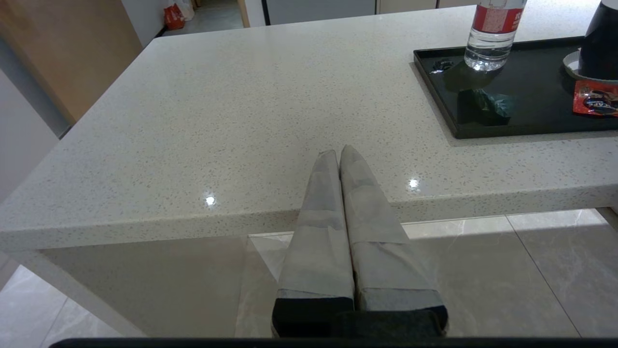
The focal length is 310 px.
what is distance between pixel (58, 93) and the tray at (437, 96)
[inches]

I'd say 78.3 inches.

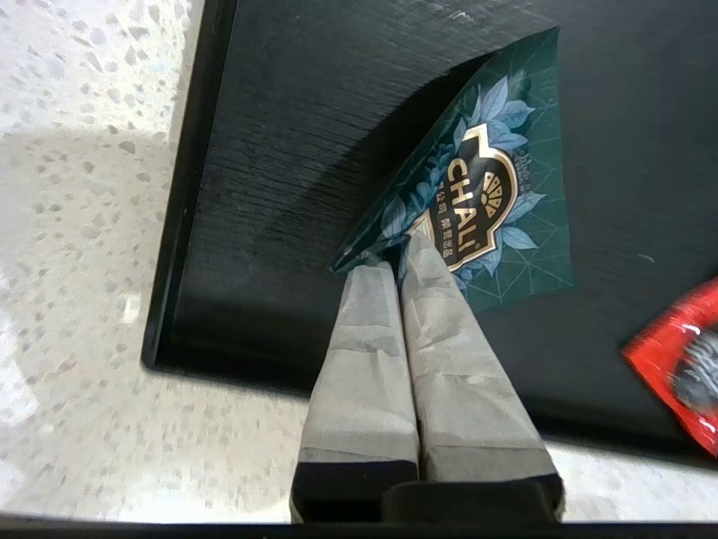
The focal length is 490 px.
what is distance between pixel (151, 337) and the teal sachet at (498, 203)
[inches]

I'd say 4.3 inches.

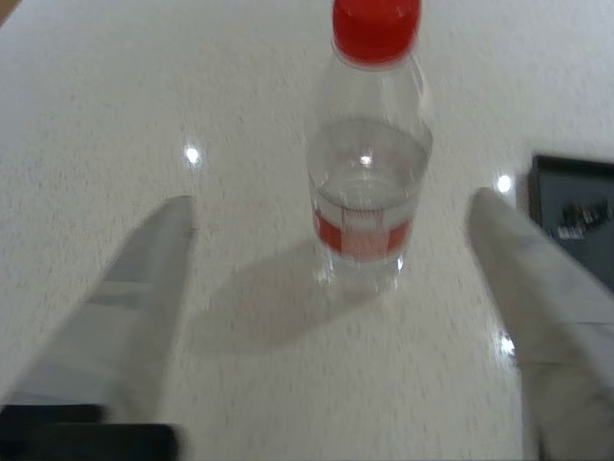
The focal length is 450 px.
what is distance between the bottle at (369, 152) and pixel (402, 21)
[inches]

I'd say 2.5 inches.

